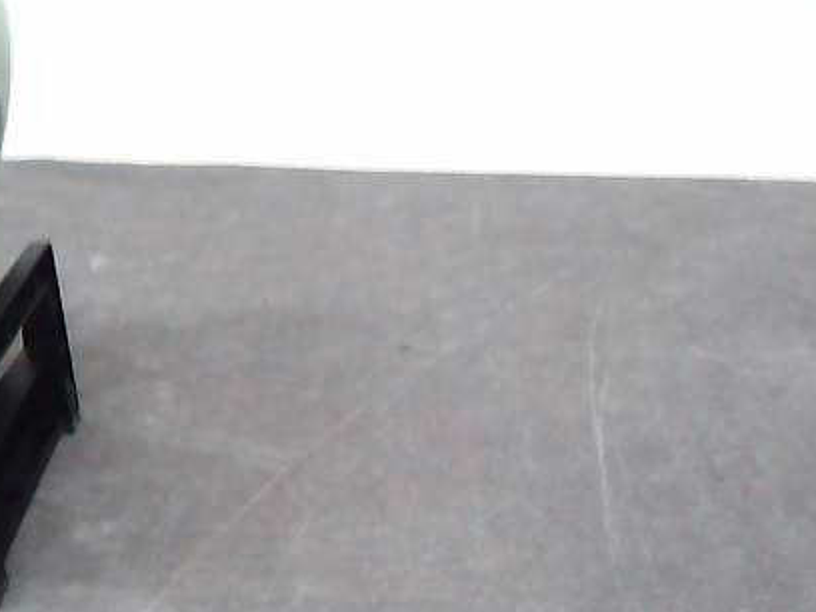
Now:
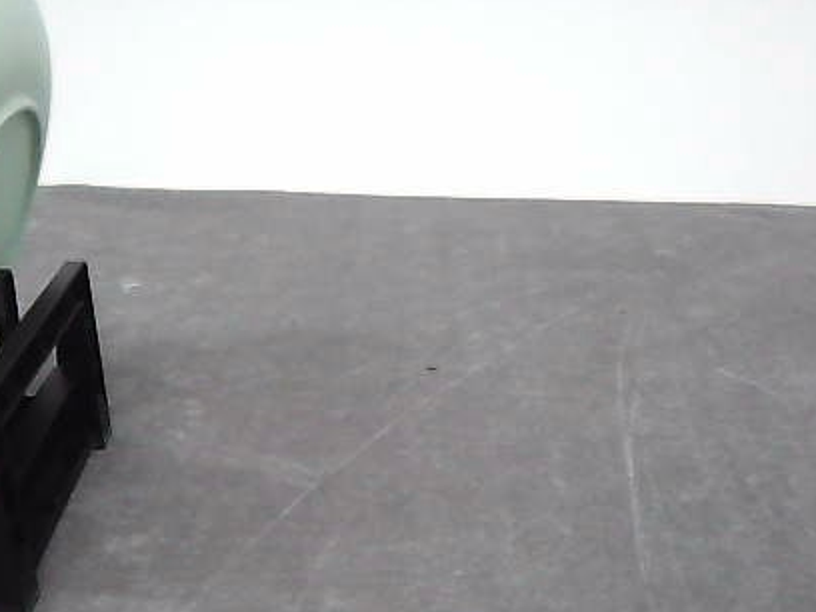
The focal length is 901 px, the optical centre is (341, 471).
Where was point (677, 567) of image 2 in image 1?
[645, 548]
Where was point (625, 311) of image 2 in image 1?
[596, 288]
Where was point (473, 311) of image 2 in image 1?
[445, 289]
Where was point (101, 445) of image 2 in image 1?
[70, 430]
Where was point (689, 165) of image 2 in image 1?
[661, 138]
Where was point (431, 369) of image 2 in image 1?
[403, 348]
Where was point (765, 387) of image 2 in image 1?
[734, 365]
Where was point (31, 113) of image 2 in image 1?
out of view
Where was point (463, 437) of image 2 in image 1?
[434, 418]
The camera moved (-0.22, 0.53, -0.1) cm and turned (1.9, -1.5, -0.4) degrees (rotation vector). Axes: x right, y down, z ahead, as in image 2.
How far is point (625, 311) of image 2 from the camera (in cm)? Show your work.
Same point in image 1: (596, 288)
Lens distortion: small
Without the rotation = (596, 288) rotated by (-1.9, 1.5, 0.4) degrees = (621, 319)
Parallax in y = 319 - 311 = 8 px, too small to triangulate
Depth ~ 52.1 cm
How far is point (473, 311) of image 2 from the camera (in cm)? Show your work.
Same point in image 1: (445, 289)
Lens distortion: small
Without the rotation = (445, 289) rotated by (-1.9, 1.5, 0.4) degrees = (469, 320)
Parallax in y = 320 - 311 = 9 px, too small to triangulate
Depth ~ 51.5 cm
